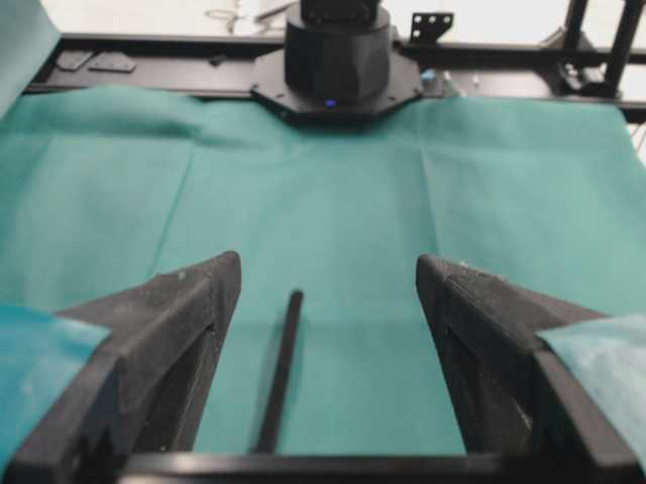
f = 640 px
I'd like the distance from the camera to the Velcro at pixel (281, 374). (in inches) Looks like 17.9 inches.
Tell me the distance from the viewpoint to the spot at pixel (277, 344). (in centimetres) The depth is 48.5 centimetres.
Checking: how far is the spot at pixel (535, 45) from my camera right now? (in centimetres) Depth: 86.8 centimetres.
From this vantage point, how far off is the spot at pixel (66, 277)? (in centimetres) Its depth is about 53.7 centimetres.
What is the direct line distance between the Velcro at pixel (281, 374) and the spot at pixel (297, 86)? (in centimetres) Close to 40.4 centimetres.
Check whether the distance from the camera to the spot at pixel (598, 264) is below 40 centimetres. No
